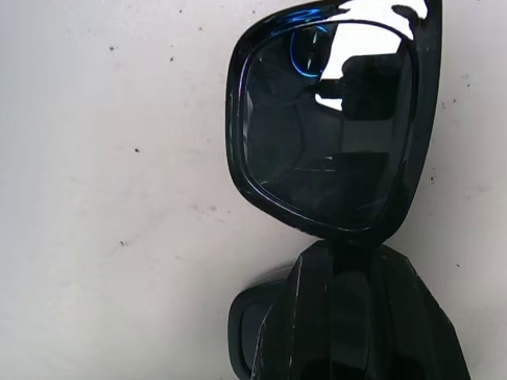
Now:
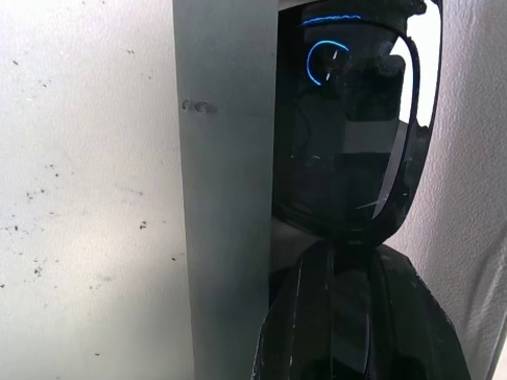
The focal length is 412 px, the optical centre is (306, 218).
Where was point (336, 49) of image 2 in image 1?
moved
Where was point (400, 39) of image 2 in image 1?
moved
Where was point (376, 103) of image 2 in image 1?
moved
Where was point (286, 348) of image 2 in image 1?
on the gripper
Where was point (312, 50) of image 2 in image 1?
moved
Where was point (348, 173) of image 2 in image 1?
moved
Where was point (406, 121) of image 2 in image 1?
moved
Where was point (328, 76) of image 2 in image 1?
moved
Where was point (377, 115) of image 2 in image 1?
moved
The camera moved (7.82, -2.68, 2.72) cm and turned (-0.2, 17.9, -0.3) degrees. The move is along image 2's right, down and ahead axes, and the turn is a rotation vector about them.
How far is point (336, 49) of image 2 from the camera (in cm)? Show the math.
In image 1: it moved, so can't triangulate
Estimated depth ≈ 10.6 cm
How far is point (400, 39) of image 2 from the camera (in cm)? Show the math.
In image 1: it moved, so can't triangulate
Estimated depth ≈ 10.6 cm
